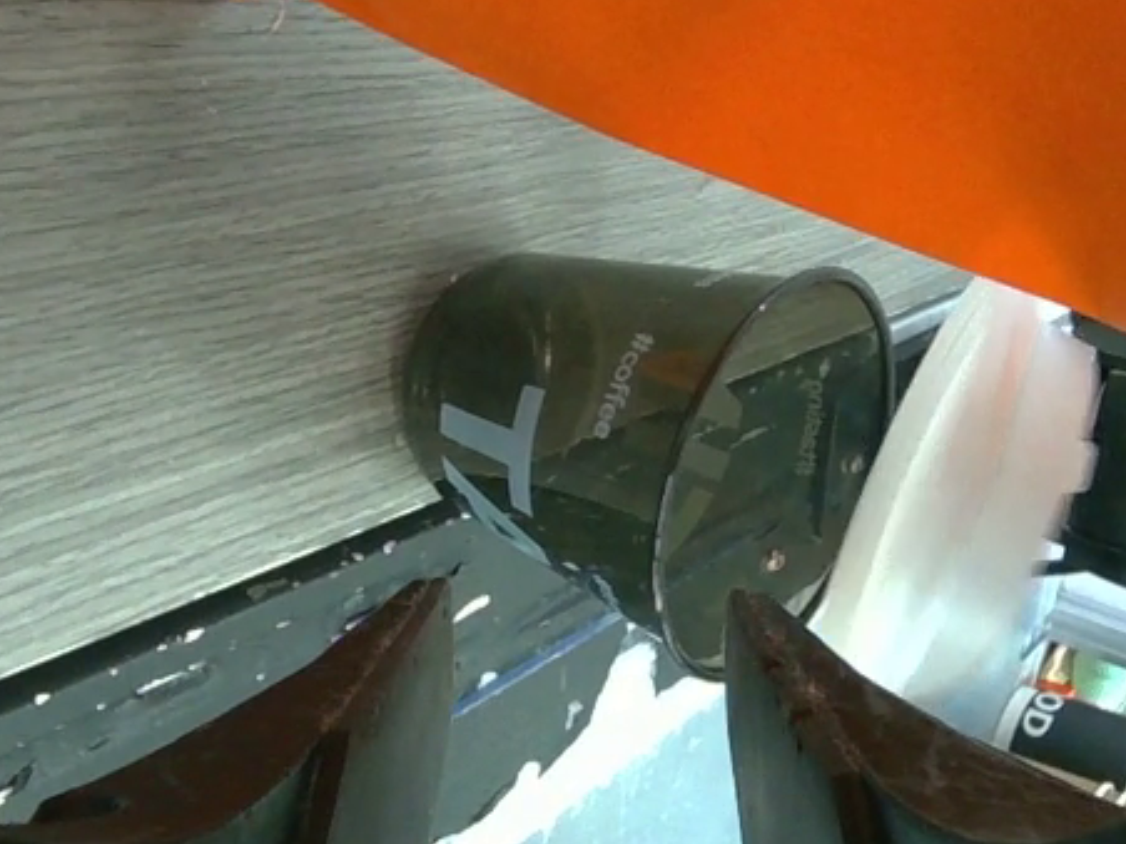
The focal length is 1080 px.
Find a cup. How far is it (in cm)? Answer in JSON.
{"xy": [651, 402], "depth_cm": 20.0}
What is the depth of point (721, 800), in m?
0.46
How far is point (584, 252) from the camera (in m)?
0.29
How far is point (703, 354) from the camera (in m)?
0.20
